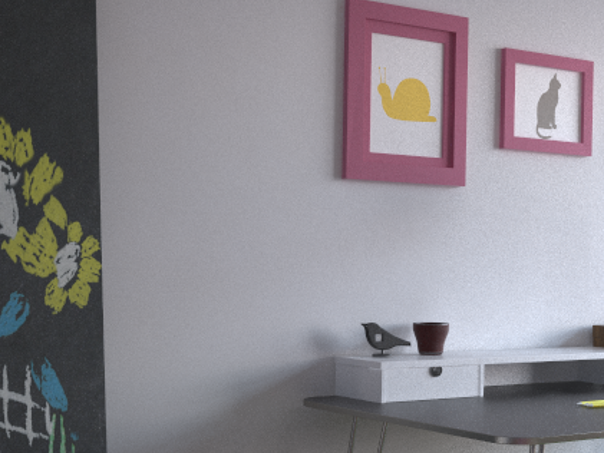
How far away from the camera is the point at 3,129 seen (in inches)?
102

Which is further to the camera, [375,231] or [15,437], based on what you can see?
[375,231]

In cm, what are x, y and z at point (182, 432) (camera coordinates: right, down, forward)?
(-26, 46, 289)

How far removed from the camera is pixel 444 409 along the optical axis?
2.82 metres

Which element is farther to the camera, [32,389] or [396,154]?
[396,154]

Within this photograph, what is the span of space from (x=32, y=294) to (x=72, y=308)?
86mm

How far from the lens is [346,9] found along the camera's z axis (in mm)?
3128

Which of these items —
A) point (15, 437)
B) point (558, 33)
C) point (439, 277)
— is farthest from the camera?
point (558, 33)

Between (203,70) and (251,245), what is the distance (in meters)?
0.41

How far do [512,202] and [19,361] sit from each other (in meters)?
1.44

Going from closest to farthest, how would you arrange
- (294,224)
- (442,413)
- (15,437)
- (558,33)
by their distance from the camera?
(15,437), (442,413), (294,224), (558,33)

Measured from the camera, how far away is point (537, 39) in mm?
3462

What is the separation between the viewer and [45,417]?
2570 millimetres

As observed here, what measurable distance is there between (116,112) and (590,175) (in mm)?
1424

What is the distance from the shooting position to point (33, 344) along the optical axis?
8.45 feet

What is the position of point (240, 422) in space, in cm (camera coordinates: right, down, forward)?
(-14, 45, 297)

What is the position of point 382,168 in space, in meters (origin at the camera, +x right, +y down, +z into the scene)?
(0.20, -0.14, 3.16)

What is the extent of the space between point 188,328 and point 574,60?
137cm

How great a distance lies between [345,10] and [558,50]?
28.0 inches

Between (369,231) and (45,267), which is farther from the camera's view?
(369,231)

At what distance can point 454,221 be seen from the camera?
3.30 meters

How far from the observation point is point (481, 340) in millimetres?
3349

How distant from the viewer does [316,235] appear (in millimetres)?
3084
